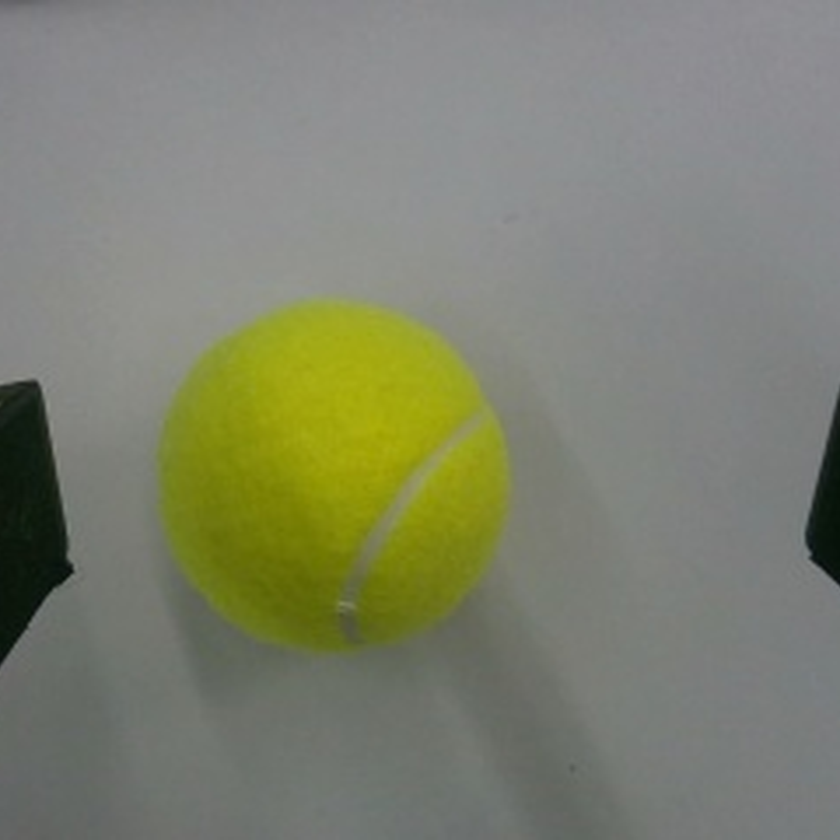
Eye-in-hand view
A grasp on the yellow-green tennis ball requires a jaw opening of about 6.1 cm.
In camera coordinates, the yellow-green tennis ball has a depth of 11.9 cm.
